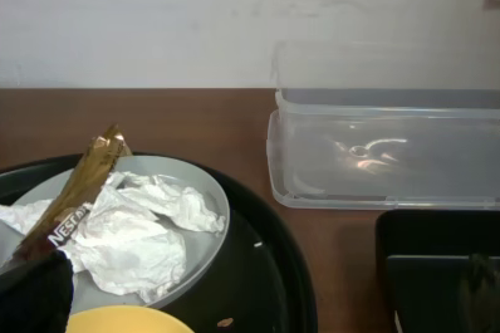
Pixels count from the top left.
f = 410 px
end effector approach distance the black tray seen at (251, 289)	14.8 cm
Cam view up-or-down from the tool axis for the black tray seen at (251, 289)	down
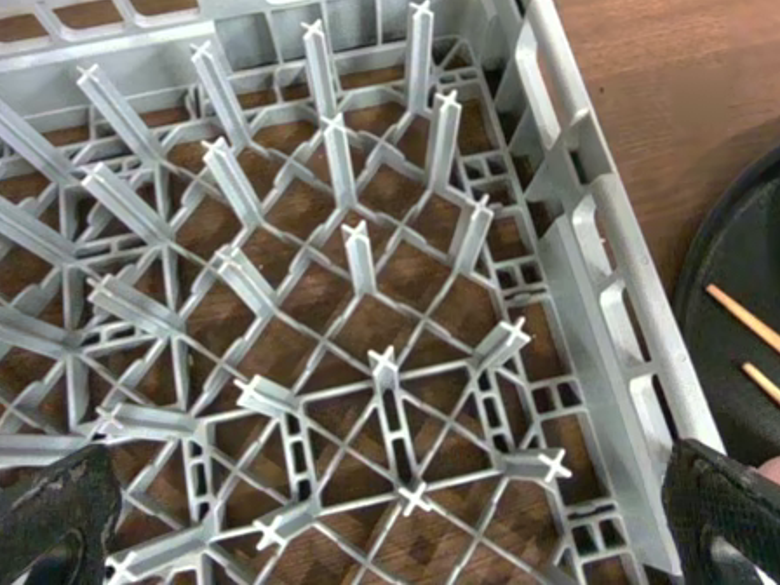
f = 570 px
end effector approach distance the black tray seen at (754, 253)	22.7 cm
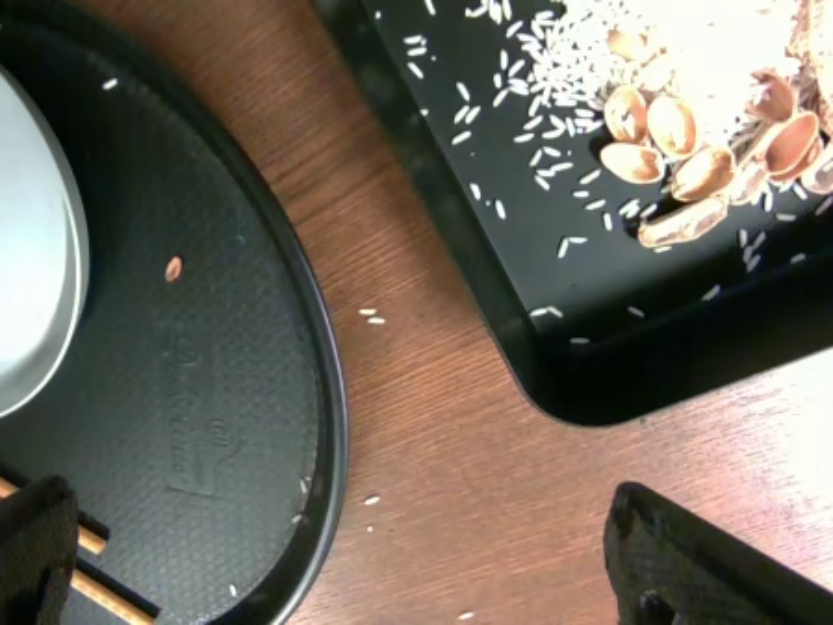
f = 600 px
end effector approach distance the black tray seen at (605, 364)	11.8 cm
